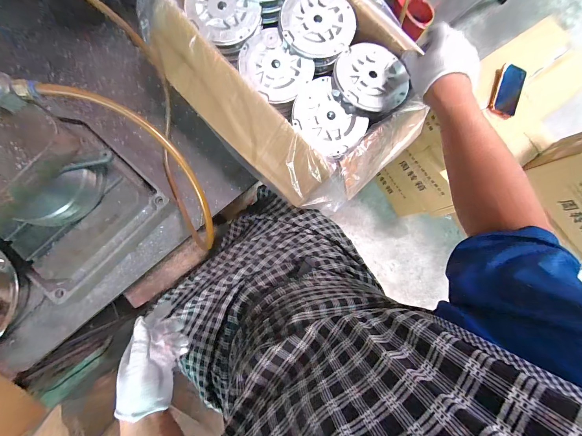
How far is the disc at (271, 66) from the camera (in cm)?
45.6
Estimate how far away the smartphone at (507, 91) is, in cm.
72.4
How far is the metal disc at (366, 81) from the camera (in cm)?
44.9
